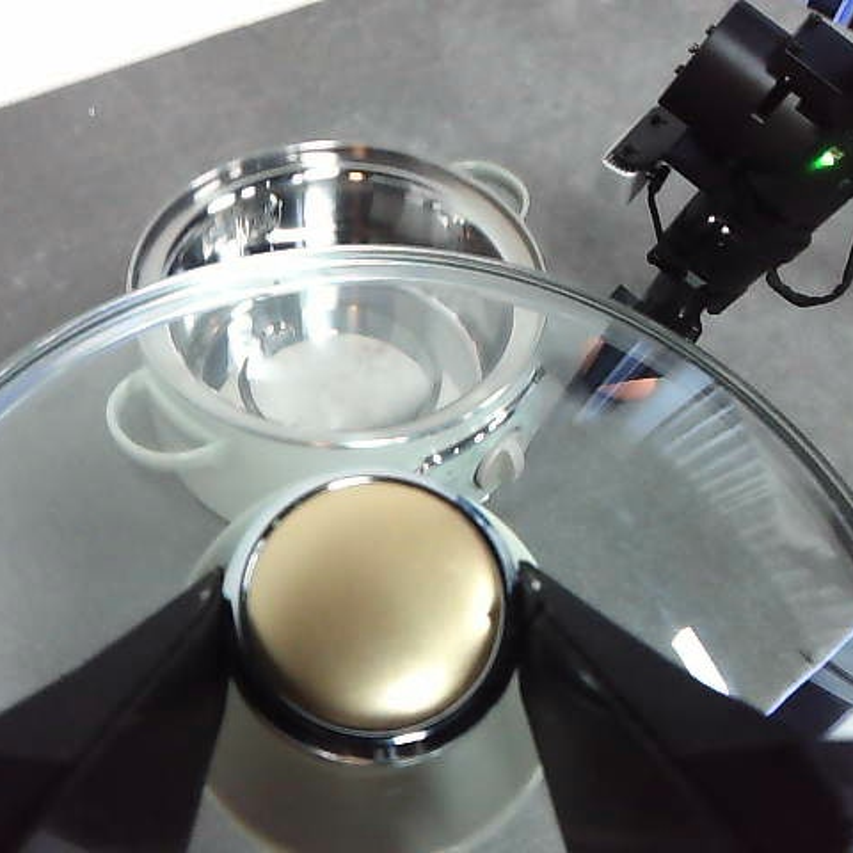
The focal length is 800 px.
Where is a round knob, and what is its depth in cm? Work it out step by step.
Pixel: (377, 594)
Endpoints: (244, 605), (502, 605)
Size in pixels = 502 - 244 = 258 px
Physical size: about 3.6 cm
Depth = focal length * physical size / size in pixels = 800 * 3.6 / 258 = 11.2 cm
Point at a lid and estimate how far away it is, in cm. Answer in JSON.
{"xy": [656, 489], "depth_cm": 54.6}
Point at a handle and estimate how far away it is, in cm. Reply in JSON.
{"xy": [191, 457], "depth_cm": 45.4}
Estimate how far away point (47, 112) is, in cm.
75.9
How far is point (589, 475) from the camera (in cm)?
55.0
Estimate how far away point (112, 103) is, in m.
0.758
